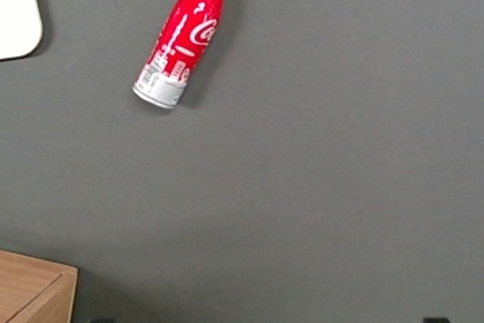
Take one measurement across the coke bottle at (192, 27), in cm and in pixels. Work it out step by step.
Actual span ≈ 4.9 cm
Edges: (169, 16), (210, 36)
Span in the image = √((210 − 169)² + (36 − 16)²) = 46 px
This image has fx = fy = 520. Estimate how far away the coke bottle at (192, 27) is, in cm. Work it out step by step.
Distance from the camera = focal length × actual span ÷ span in the image = 520 × 4.9 ÷ 46 = 55.4 cm
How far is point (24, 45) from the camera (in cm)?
60.9
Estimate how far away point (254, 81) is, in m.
0.618
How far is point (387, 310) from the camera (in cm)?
67.3
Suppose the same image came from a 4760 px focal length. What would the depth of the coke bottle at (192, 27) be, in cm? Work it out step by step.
Distance from the camera = focal length × actual span ÷ span in the image = 4760 × 4.9 ÷ 46 = 507.0 cm
